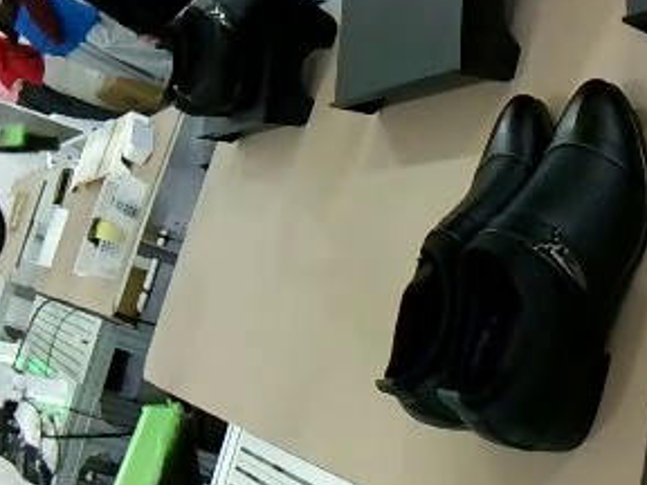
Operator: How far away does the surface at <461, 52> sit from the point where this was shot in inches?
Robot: 26.7 inches.
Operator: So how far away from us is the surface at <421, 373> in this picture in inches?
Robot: 20.9 inches.
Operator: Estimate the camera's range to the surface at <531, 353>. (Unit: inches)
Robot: 18.9 inches.
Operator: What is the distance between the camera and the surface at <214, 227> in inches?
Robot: 47.1 inches.
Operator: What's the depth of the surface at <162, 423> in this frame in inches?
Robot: 5.7 inches.
